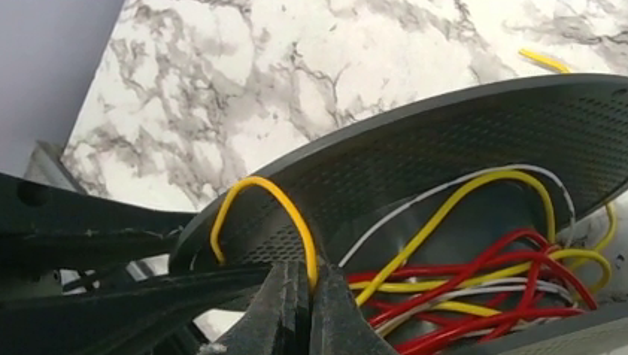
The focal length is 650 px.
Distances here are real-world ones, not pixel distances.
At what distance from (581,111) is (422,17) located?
0.21 meters

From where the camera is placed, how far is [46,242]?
0.603ft

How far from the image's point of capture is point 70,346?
17.6 centimetres

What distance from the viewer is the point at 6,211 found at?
0.574ft

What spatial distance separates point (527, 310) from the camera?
8.06 inches

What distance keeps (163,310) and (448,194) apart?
0.10m

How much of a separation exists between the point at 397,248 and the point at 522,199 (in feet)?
0.16

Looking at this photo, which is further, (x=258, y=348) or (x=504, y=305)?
(x=504, y=305)

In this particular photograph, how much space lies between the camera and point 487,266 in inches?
8.33

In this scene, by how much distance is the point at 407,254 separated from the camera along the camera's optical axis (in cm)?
21.8

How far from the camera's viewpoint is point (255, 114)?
483 mm

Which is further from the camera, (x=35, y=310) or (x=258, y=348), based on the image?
(x=35, y=310)

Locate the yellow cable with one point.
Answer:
[300, 224]

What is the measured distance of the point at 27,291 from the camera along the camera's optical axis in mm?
198

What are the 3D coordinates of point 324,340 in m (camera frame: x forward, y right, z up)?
(0.095, 0.002, -0.024)

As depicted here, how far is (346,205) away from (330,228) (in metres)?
0.01

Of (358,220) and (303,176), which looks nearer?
(303,176)

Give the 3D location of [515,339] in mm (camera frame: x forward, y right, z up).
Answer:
(177, 56, -45)
